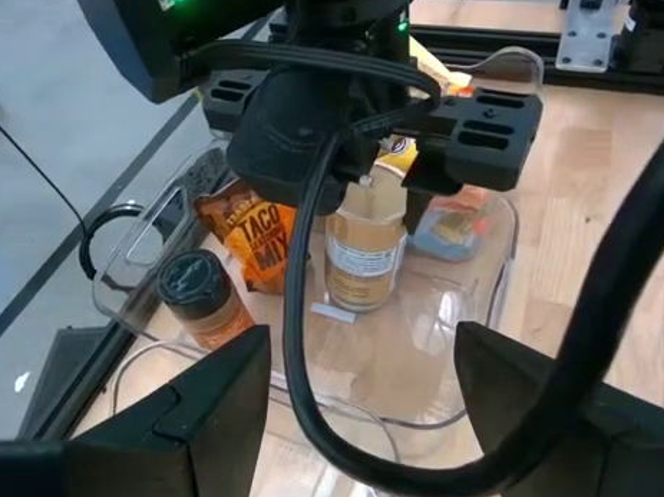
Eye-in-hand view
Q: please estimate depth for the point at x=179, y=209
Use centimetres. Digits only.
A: 36.9
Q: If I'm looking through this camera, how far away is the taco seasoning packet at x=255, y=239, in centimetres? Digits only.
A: 35.6
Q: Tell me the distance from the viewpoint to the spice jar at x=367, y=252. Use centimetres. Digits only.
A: 30.6
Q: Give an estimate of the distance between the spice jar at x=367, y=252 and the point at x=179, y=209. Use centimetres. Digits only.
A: 16.2
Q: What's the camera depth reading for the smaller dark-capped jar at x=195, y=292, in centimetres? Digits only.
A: 28.9
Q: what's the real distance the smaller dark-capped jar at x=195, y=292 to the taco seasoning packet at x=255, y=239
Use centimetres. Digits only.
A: 8.0
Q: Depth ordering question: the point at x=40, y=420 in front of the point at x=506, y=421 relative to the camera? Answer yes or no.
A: no
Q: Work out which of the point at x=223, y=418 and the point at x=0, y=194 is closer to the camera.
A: point at x=223, y=418
